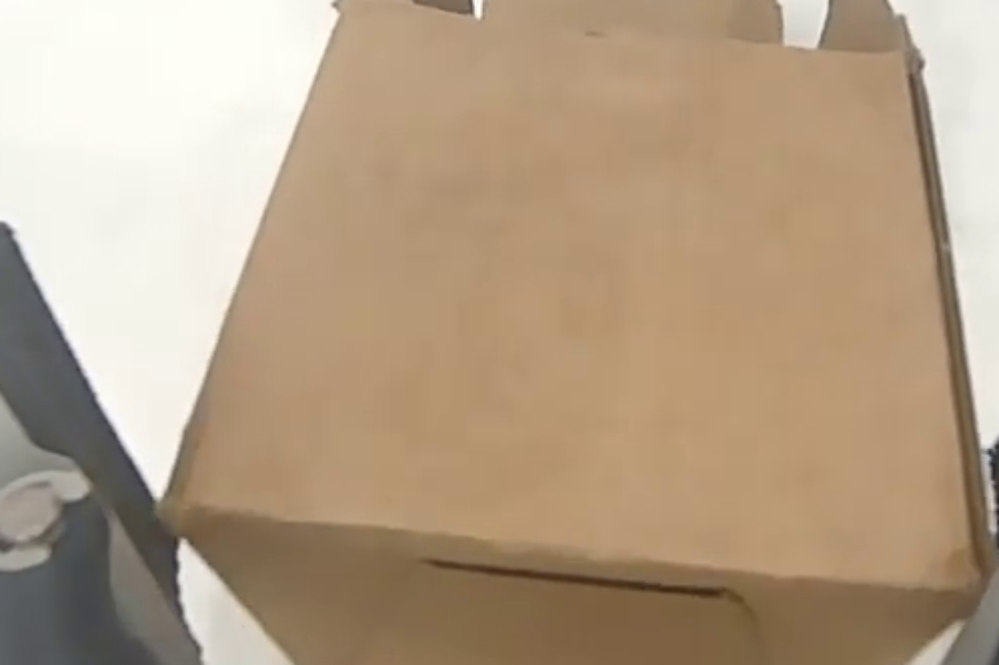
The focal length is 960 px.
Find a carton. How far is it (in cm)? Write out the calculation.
Position in the image: (587, 303)
Endpoints: (229, 306), (965, 360)
Apparent size = sqrt((965 - 229)^2 + (360 - 306)^2) = 738 px
Actual size ≈ 7.8 cm
Depth = focal length * actual size / apparent size = 960 * 7.8 / 738 = 10.1 cm
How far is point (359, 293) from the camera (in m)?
0.098
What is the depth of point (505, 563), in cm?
9.1
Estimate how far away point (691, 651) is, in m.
0.110
